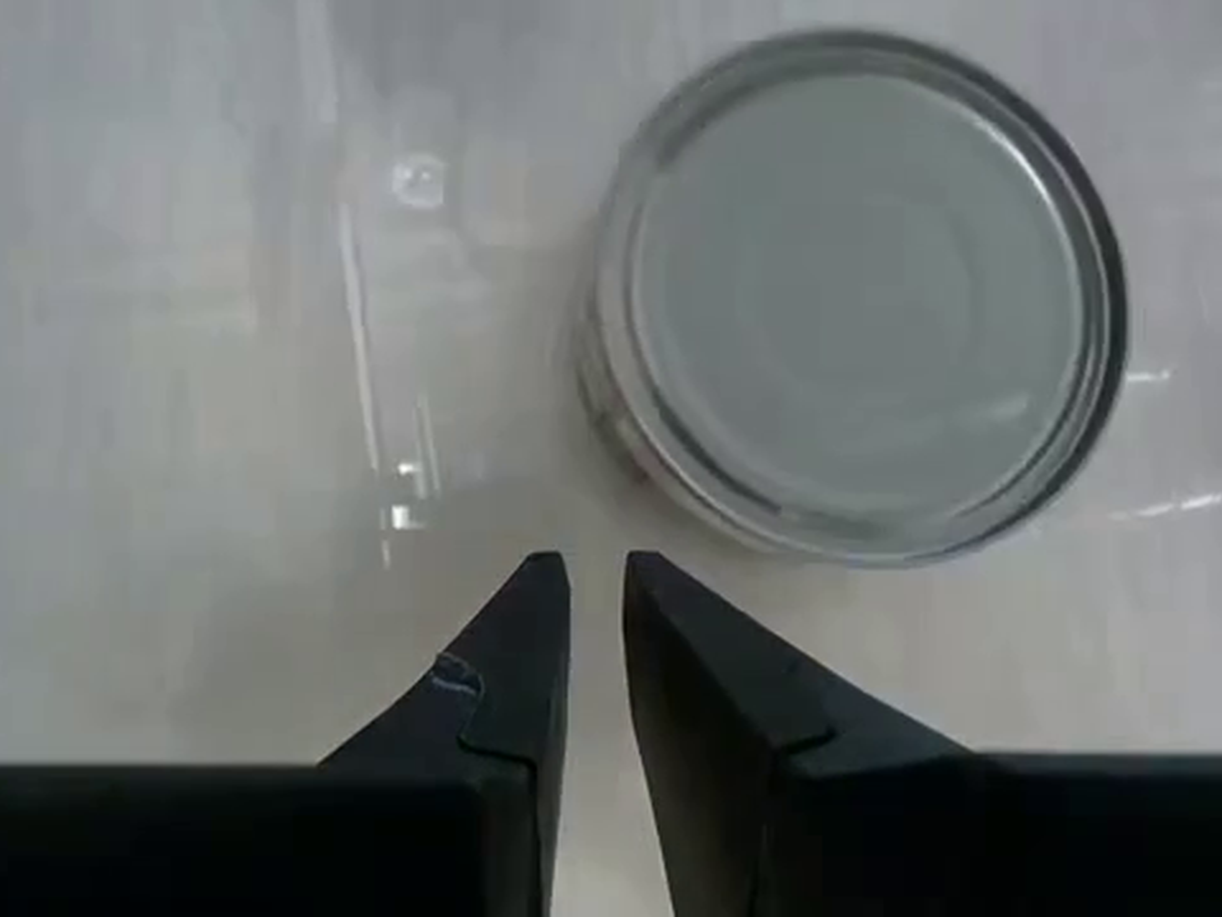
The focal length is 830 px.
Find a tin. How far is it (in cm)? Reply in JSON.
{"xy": [859, 281], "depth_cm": 11.8}
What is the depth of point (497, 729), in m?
0.062
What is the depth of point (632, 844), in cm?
14.7
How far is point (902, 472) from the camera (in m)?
0.114
